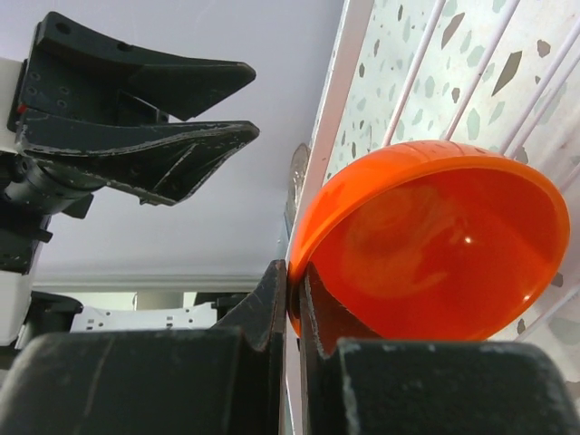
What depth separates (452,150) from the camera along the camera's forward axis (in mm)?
113

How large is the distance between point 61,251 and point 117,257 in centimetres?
11.6

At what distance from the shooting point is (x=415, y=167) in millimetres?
107

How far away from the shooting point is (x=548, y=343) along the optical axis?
174mm

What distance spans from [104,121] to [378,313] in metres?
0.20

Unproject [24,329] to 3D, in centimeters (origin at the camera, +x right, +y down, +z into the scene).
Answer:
(-35.7, 13.9, 46.0)

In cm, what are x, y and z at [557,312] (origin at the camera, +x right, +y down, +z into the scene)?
(12.6, 4.3, 17.0)

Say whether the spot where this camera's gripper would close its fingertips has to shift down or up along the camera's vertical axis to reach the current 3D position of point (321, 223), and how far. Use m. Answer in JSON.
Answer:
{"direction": "up", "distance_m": 0.018}

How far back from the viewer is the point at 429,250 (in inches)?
7.03

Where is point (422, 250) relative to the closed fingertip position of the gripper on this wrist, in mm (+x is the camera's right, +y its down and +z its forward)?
(65, -4, 30)

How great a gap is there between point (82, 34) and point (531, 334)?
30.5 cm

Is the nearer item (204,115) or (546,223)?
(546,223)

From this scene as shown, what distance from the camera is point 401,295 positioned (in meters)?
0.18

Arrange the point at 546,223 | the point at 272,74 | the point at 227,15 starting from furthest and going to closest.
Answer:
the point at 272,74 > the point at 227,15 > the point at 546,223

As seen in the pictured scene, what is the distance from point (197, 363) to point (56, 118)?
0.21 meters

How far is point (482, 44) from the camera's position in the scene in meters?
0.23

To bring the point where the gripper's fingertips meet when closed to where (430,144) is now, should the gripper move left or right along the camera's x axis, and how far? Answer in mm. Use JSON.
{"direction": "right", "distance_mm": 47}

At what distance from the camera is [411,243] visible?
179 millimetres

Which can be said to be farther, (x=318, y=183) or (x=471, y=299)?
(x=318, y=183)

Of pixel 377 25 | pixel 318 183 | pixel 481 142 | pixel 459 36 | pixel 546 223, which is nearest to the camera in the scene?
pixel 546 223

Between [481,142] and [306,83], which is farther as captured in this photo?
[306,83]

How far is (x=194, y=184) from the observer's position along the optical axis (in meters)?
0.24

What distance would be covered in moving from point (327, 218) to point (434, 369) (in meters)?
0.08

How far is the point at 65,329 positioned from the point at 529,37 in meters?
0.58

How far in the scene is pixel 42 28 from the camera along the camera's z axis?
0.662 feet

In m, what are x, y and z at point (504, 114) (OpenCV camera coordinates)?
(0.121, -0.063, 0.206)

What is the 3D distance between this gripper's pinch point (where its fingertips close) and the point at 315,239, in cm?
3.6
